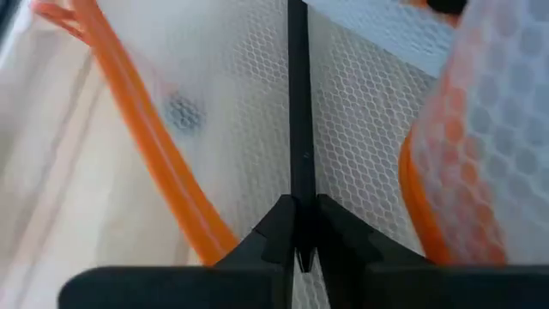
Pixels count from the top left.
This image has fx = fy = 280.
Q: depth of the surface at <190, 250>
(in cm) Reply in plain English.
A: It's roughly 12.0 centimeters from the lens.
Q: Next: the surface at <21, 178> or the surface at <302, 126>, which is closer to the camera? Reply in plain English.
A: Closer: the surface at <302, 126>
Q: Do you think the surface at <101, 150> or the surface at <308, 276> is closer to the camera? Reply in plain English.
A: That's the surface at <308, 276>.
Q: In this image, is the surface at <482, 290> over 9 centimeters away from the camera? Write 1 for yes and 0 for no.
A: 0
